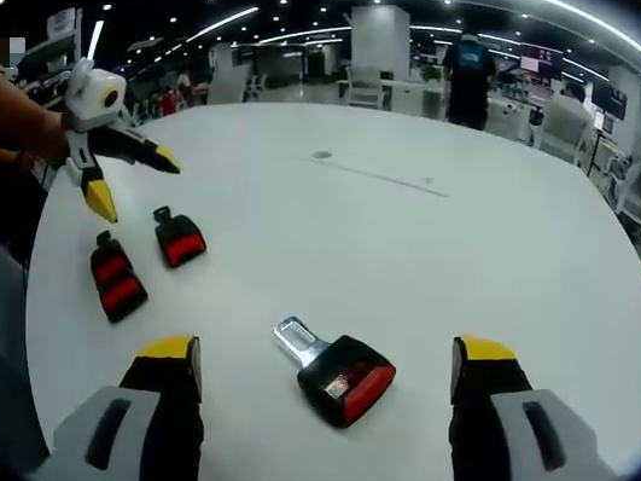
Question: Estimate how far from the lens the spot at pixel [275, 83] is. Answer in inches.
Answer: 197.1 in

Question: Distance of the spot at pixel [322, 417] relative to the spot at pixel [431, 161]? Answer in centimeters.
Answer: 50.5 cm

